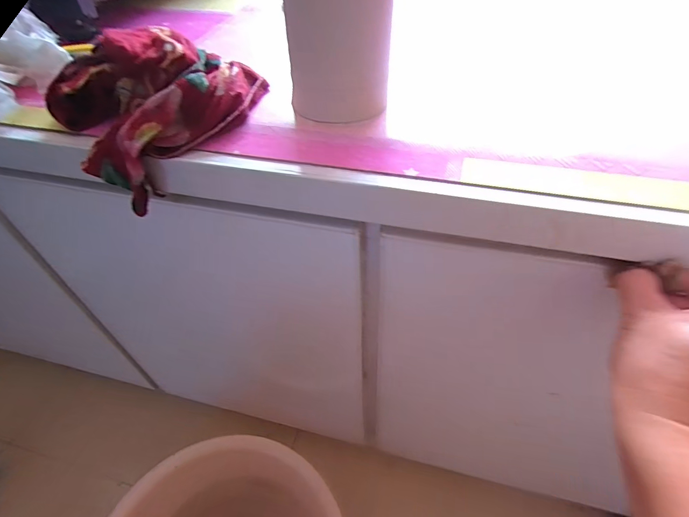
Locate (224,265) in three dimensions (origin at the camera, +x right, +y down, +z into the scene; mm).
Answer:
(-266, 16, 869)

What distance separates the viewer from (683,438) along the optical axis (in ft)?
0.664

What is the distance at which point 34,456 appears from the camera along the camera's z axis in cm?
78.5

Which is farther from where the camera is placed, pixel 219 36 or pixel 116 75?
pixel 219 36

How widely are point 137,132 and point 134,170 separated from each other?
0.029 meters

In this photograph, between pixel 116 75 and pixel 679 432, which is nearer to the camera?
pixel 679 432

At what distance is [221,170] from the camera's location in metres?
0.306

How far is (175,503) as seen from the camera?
68.1 cm

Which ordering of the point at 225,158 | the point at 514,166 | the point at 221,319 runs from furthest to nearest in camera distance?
1. the point at 221,319
2. the point at 225,158
3. the point at 514,166

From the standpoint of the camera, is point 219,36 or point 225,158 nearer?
point 225,158

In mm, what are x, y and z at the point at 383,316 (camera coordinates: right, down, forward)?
(41, 61, 413)

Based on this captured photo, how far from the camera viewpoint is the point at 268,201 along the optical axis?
317 millimetres

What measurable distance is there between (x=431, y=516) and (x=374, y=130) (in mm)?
692

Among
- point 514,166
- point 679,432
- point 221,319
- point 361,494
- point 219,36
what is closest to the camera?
point 679,432

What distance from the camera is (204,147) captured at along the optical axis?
1.057 feet

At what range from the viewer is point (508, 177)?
27.7 centimetres

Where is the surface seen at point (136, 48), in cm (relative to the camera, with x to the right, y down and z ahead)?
(-16.3, -16.5, 30.8)

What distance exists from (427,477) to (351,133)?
660mm

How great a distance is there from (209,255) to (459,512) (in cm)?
68.9

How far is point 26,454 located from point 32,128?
2.411ft

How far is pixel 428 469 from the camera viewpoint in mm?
725

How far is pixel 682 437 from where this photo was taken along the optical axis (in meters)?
0.203

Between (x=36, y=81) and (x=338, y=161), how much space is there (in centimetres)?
33.5
